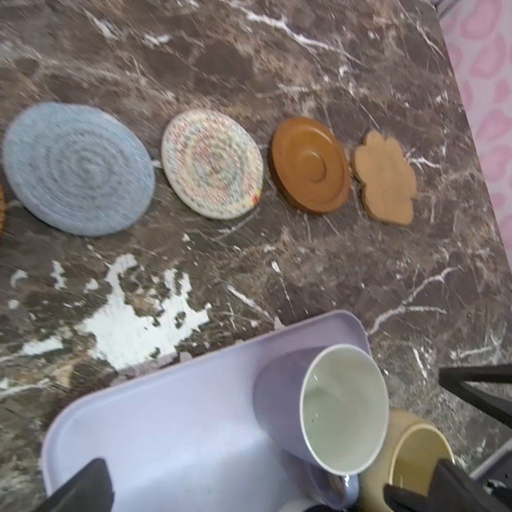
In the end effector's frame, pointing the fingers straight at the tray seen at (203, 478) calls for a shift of 51 mm to the left and 163 mm down.
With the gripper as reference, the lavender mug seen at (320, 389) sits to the right.
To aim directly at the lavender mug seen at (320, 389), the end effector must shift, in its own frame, down.
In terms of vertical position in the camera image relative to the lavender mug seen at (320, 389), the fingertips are further down.
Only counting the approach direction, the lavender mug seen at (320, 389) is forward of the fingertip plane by 190 mm.
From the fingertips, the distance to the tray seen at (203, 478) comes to 206 mm.
